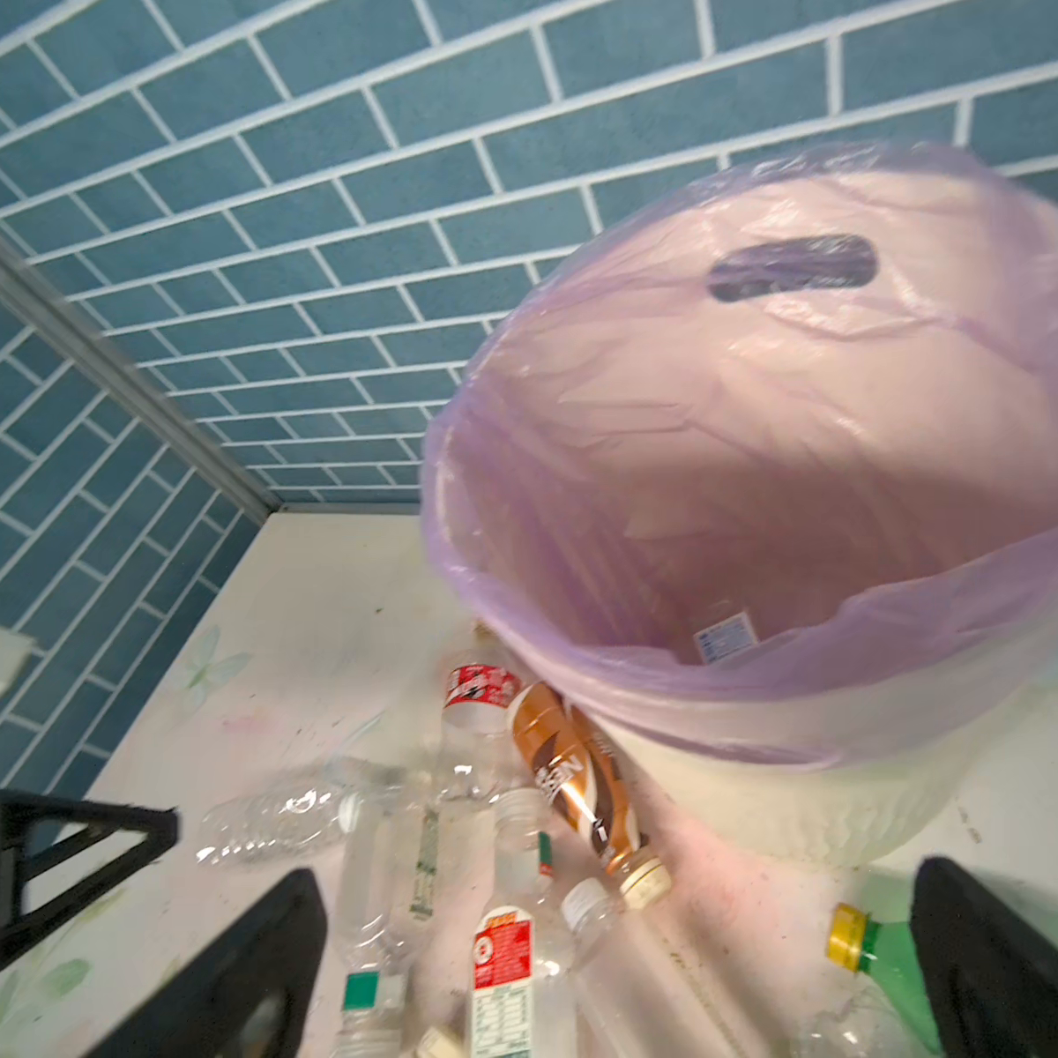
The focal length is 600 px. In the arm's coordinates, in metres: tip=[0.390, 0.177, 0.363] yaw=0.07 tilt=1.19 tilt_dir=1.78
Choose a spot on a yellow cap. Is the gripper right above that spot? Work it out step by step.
Yellow cap: at (845, 938)
Going straight down, the gripper lands at: (789, 1036)
Gap right in the image ≈ 0.042 m
Gap up in the image ≈ 0.037 m
Image right, in the arm's axes = (cos(yaw), sin(yaw)) = (cos(0.07), sin(0.07)) = (0.998, 0.070)
Image up, in the arm's axes = (-sin(yaw), cos(yaw)) = (-0.070, 0.998)
Move = gap right · image right + gap up · image up = 0.042 · (0.998, 0.070) + 0.037 · (-0.070, 0.998) = (0.039, 0.040) m
Target = tip + move = (0.390, 0.177) + (0.039, 0.040) = (0.429, 0.217) m
Length of the move = √(0.039² + 0.040²) = 0.056 m
Lined up (within 0.02 m)? 0.056 ≥ 0.02, so no
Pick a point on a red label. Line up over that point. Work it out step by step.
Red label: at (504, 938)
Going straight down, the gripper lands at: (789, 1036)
Gap right in the image ≈ -0.162 m
Gap up in the image ≈ 0.046 m
Image right, in the arm's axes = (cos(yaw), sin(yaw)) = (cos(0.07), sin(0.07)) = (0.998, 0.070)
Image up, in the arm's axes = (-sin(yaw), cos(yaw)) = (-0.070, 0.998)
Move = gap right · image right + gap up · image up = -0.162 · (0.998, 0.070) + 0.046 · (-0.070, 0.998) = (-0.165, 0.035) m
Target = tip + move = (0.390, 0.177) + (-0.165, 0.035) = (0.225, 0.212) m
Length of the move = √((-0.165)² + 0.035²) = 0.169 m
Lined up already (within 0.02 m)? 0.169 ≥ 0.02, so no
